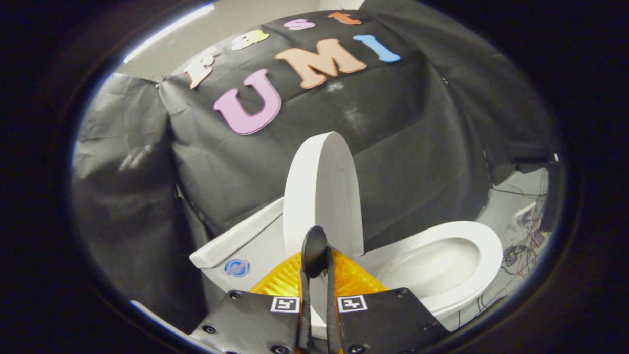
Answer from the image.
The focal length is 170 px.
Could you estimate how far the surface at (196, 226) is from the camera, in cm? 60.5
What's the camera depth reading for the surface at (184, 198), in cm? 63.8
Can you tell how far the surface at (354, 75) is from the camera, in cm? 57.9
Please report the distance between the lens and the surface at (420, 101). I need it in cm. 58.1
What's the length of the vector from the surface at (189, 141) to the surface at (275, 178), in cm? 51.9
